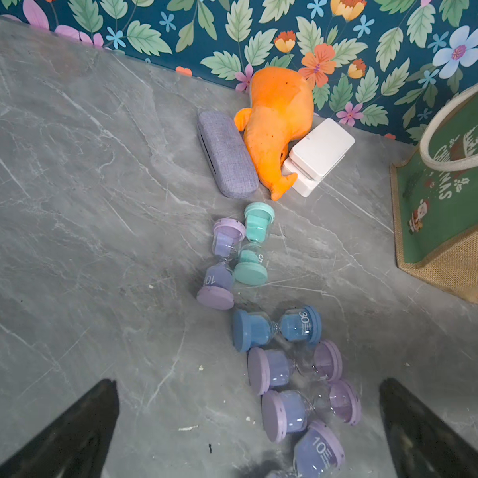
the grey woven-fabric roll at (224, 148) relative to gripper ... 4.2cm left, 2.2cm up, 35.0cm forward.
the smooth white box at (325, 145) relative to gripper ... 12.3cm right, 1.8cm up, 40.8cm forward.
